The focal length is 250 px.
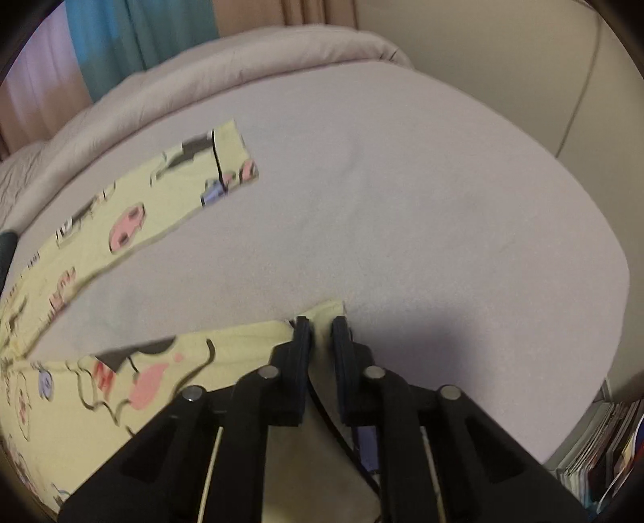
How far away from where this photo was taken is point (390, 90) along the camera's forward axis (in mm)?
299

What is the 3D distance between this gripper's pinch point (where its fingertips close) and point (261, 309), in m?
0.038

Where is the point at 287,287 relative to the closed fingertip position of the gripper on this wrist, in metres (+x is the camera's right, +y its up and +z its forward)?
(-0.023, 0.022, 0.009)

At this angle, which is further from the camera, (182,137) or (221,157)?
(182,137)

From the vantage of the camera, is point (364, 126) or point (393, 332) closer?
point (393, 332)

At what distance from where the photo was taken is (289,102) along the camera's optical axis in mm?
293

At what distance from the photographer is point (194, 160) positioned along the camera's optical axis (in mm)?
232

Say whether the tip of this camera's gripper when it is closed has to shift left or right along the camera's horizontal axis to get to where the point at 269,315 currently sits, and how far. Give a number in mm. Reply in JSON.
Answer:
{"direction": "left", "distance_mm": 31}

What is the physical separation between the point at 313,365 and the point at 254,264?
0.072 meters

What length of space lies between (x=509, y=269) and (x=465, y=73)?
82.2cm

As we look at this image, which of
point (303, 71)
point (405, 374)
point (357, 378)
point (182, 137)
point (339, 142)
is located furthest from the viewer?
point (303, 71)

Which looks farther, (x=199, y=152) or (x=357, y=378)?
(x=199, y=152)

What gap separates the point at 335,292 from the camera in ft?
0.442

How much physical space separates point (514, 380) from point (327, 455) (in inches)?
4.30

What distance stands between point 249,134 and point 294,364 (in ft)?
0.849

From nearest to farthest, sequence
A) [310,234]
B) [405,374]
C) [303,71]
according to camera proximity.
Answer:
1. [405,374]
2. [310,234]
3. [303,71]

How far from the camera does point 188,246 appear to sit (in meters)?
0.162

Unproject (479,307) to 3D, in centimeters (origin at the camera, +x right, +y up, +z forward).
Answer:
(9.1, -2.7, 12.2)

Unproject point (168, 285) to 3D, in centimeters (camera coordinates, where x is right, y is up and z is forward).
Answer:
(-10.9, -1.6, 14.5)

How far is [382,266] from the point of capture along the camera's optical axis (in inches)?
5.58

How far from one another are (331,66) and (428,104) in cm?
27.5

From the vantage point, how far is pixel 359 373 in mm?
78

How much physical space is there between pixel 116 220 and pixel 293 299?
0.769ft

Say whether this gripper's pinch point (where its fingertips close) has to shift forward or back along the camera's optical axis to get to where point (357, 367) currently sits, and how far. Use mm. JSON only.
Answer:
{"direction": "back", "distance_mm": 48}

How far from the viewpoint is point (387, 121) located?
0.239 meters

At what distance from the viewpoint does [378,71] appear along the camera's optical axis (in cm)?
36.9

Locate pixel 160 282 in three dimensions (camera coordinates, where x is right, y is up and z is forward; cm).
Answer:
(-11.8, -1.4, 14.7)
